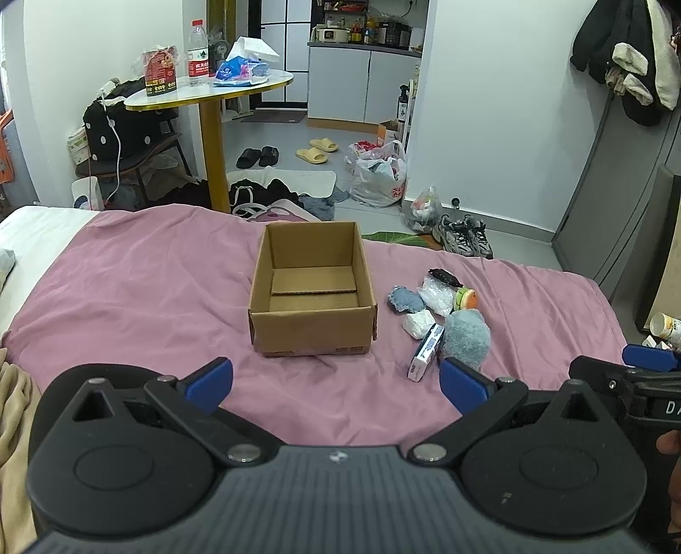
**Question:** distance camera the surface at column 420, row 128
Give it in inches. Just the number.
**Answer:** 50.8

**Question:** Estimate how far from the lens the surface at column 115, row 263 is. Give it in inches. Just the number.
**Answer:** 21.4

**Question:** Out of the surface at column 227, row 102 and the surface at column 484, row 125, which one is the farther away?
**Answer:** surface at column 227, row 102

**Question:** How far is the surface at column 549, row 504 from me, looking through this camera? Give it in inches. Just the number.
**Answer:** 1.5

